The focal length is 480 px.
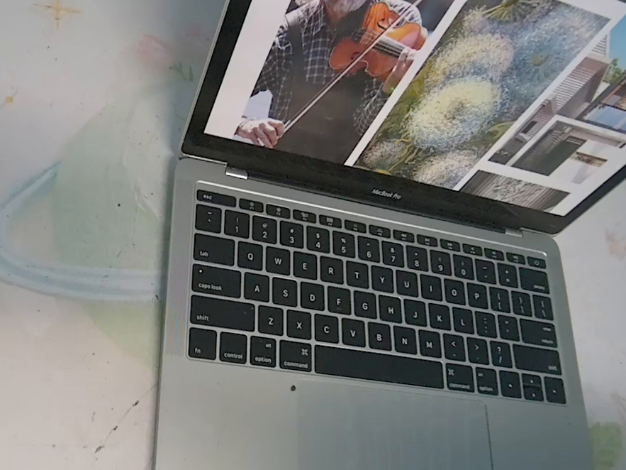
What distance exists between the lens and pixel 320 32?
0.270 meters

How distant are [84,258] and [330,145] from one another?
0.541ft

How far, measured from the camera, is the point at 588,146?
371 mm

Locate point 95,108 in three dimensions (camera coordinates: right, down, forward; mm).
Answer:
(-140, -77, 292)

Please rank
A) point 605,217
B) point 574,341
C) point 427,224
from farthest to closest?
point 605,217 > point 574,341 > point 427,224

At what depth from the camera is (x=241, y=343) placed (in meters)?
0.282

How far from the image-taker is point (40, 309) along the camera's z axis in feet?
0.761

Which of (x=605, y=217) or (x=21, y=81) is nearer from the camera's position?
(x=21, y=81)

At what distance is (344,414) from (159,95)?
229mm

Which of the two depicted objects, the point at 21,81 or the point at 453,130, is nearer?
the point at 21,81

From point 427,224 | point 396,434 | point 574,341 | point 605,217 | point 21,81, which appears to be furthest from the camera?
point 605,217

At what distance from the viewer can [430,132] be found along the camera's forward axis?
334mm

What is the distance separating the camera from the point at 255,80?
0.278m

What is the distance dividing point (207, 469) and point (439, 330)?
0.187 m

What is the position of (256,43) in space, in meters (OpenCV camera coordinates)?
(-0.033, -0.092, 0.264)

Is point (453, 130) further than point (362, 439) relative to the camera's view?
Yes

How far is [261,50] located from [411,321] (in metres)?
0.192

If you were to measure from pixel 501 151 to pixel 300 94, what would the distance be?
140mm

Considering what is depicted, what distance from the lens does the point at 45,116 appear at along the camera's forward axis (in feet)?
0.893

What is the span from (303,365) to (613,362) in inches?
10.58

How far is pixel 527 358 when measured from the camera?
1.288ft

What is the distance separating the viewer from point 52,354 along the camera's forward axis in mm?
228

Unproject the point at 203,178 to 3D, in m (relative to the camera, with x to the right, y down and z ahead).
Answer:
(-0.072, -0.033, 0.305)
